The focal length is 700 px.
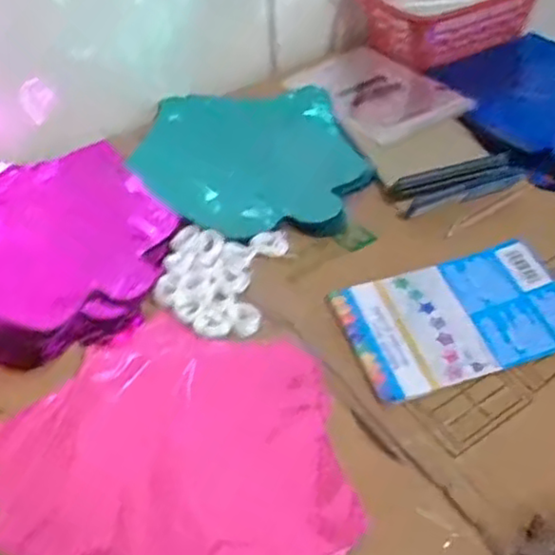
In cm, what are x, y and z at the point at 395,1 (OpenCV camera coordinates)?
(15.4, -35.7, 92.3)

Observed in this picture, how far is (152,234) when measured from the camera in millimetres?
648

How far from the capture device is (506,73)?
83.5cm

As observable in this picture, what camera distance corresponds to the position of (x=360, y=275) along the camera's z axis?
2.047 feet

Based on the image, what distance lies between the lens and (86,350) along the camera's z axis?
54.9cm

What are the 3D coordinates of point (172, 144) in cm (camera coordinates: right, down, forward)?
(-11.0, -13.9, 74.8)

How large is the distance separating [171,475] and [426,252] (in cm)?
32.0

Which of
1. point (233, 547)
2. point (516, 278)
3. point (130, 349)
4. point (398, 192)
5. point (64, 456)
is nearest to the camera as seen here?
point (233, 547)

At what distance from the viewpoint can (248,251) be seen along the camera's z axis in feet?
2.05

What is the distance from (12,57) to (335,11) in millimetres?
378

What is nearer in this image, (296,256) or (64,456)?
(64,456)

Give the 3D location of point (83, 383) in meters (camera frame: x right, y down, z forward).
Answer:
(-0.147, 0.080, 0.529)

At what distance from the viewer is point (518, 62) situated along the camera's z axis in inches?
33.00

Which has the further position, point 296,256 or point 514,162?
point 514,162

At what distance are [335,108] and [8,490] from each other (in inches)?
20.04

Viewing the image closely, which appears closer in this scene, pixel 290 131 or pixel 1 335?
pixel 1 335

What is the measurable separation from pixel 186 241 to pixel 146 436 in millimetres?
198

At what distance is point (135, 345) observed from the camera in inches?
21.66

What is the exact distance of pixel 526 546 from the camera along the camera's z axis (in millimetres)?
452

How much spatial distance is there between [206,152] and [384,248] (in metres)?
0.22

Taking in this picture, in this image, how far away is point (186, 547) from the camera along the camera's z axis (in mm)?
436

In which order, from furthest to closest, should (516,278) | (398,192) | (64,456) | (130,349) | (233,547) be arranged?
(398,192), (516,278), (130,349), (64,456), (233,547)

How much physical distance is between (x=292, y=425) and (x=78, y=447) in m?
0.15
